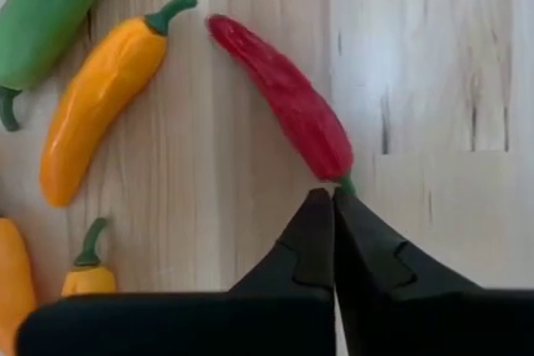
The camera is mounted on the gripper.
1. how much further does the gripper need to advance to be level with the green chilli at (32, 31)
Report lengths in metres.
About 0.007 metres.
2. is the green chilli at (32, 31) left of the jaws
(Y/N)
Y
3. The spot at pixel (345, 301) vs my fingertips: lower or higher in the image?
In the image, the spot at pixel (345, 301) appears lower than the fingertips.
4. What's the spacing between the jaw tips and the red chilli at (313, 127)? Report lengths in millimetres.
I'd put it at 23 millimetres.
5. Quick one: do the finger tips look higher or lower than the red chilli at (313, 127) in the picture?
The finger tips are lower in the picture.
